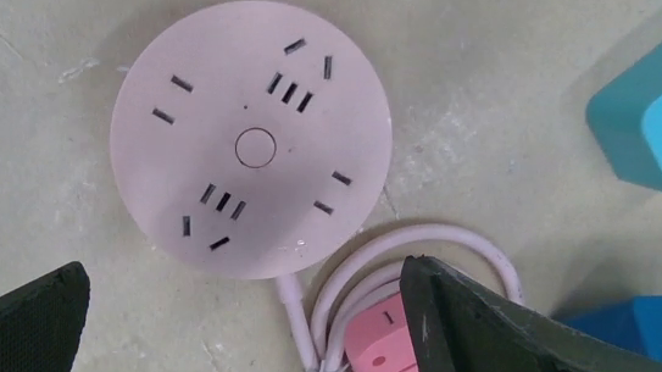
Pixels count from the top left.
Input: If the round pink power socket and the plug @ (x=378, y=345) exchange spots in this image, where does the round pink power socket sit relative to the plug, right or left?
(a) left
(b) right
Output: b
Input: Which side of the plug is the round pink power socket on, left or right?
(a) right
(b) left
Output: b
